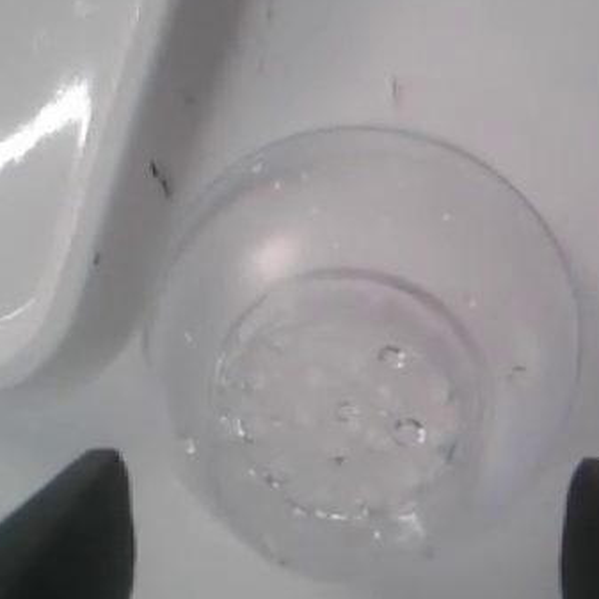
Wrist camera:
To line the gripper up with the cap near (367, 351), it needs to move 0.2 inches to the right.
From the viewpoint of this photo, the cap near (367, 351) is 7.1 inches away.
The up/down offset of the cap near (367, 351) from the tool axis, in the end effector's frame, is 0.1 inches up.
